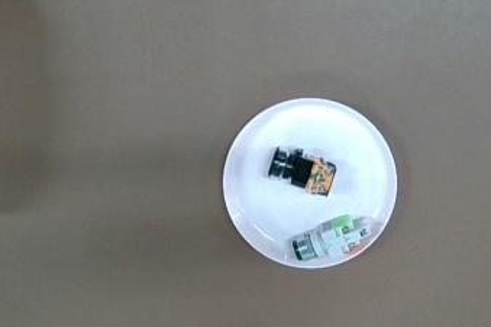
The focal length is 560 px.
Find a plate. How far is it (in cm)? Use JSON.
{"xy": [270, 209], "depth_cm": 61.3}
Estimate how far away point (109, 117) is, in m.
0.605
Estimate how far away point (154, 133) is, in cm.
60.7
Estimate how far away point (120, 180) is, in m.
0.614
